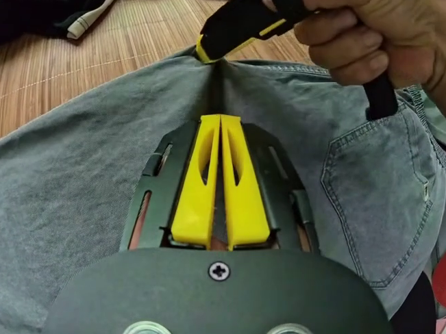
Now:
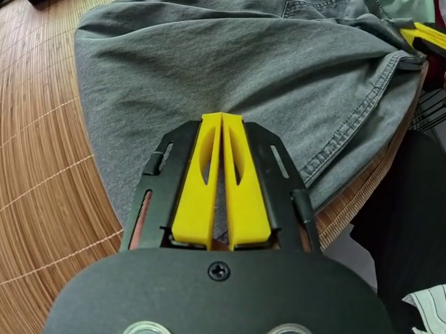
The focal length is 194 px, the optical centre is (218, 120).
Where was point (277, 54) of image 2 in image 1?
hidden
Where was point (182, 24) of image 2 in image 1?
hidden
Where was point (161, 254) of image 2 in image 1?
on the gripper
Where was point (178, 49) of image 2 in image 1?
hidden
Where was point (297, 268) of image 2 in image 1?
on the gripper
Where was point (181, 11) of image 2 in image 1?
hidden
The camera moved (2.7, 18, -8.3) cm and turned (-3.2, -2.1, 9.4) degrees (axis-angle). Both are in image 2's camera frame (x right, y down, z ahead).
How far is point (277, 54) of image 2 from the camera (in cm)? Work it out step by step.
In image 1: hidden, so can't triangulate
Depth ≈ 20.7 cm
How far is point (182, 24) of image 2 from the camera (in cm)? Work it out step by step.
In image 1: hidden, so can't triangulate
Depth ≈ 19.7 cm
